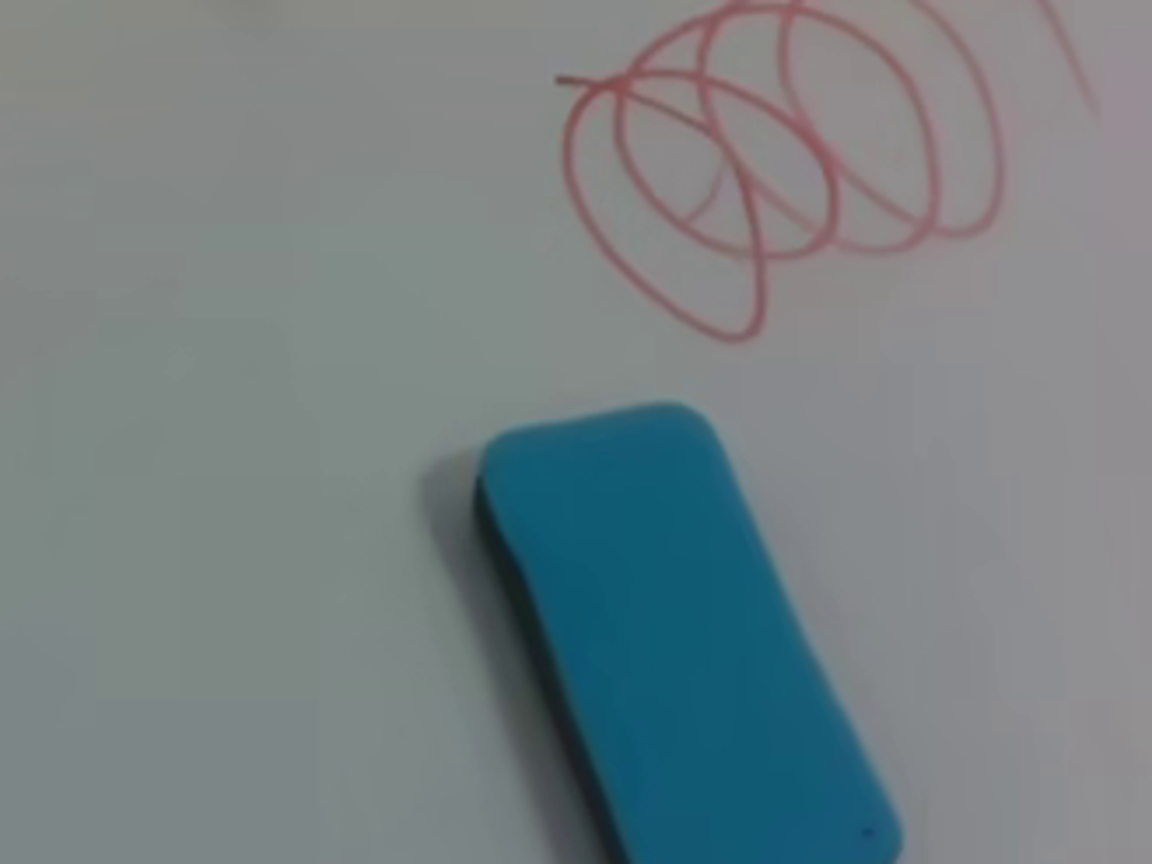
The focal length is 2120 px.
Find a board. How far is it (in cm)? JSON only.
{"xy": [78, 683], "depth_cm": 38.5}
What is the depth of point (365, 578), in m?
0.40
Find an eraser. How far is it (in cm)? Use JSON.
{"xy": [688, 676], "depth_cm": 37.6}
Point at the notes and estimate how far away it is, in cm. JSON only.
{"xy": [810, 120], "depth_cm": 47.0}
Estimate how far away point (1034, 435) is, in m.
0.43
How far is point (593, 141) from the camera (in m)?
0.46
